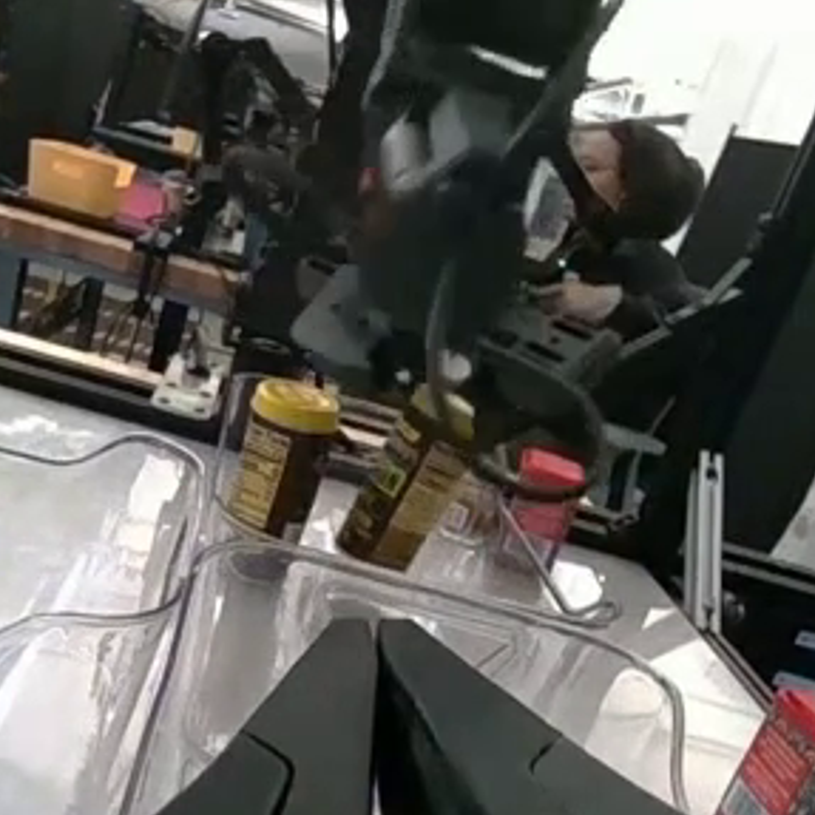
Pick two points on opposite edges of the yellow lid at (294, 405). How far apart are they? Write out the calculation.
True span ≈ 4.8 cm
Endpoints: (252, 395), (338, 416)
Apparent span = √((338 - 252)² + (416 - 395)²) = 89 px
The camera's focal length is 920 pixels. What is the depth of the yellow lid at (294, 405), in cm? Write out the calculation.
Depth = focal length × true span / apparent span = 920 × 4.8 / 89 = 49.6 cm
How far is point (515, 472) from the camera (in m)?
0.677
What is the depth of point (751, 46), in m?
3.809
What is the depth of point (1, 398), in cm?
72.0
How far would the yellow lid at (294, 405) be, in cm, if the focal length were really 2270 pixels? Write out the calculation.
Depth = focal length × true span / apparent span = 2270 × 4.8 / 89 = 122.4 cm
